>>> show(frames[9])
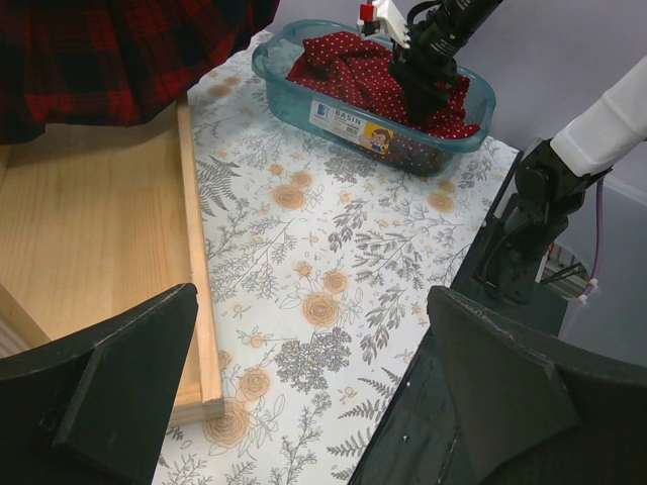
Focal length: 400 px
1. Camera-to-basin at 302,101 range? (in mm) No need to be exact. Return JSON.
{"answer_mm": 569}
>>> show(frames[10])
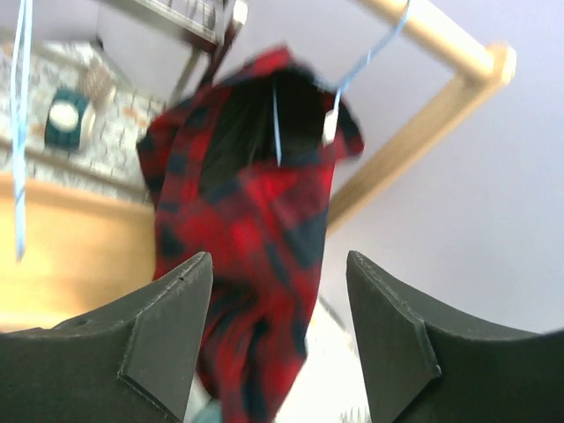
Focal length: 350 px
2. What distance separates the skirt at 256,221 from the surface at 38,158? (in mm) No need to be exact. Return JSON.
{"answer_mm": 486}
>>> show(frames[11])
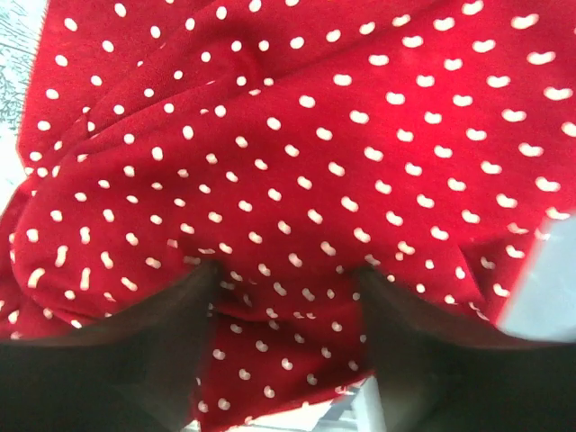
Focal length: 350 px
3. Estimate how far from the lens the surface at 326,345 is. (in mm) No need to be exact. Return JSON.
{"answer_mm": 137}
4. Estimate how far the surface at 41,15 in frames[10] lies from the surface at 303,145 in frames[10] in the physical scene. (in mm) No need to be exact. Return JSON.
{"answer_mm": 758}
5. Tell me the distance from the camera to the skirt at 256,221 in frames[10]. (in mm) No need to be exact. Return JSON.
{"answer_mm": 343}
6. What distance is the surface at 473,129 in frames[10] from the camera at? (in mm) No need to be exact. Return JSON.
{"answer_mm": 532}
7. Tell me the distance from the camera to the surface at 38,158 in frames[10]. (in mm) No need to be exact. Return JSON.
{"answer_mm": 597}
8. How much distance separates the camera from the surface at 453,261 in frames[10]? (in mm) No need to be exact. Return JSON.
{"answer_mm": 621}
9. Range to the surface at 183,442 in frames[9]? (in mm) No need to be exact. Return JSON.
{"answer_mm": 329}
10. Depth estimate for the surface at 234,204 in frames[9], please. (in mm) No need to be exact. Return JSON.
{"answer_mm": 506}
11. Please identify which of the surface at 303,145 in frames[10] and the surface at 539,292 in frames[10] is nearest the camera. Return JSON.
{"answer": "surface at 303,145 in frames[10]"}
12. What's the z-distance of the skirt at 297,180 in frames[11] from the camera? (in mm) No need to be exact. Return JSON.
{"answer_mm": 118}
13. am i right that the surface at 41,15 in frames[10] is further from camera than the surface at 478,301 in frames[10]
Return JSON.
{"answer": true}
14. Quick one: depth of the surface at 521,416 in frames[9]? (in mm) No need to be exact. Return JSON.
{"answer_mm": 83}
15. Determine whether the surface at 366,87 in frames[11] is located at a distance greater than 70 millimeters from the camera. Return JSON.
{"answer": true}
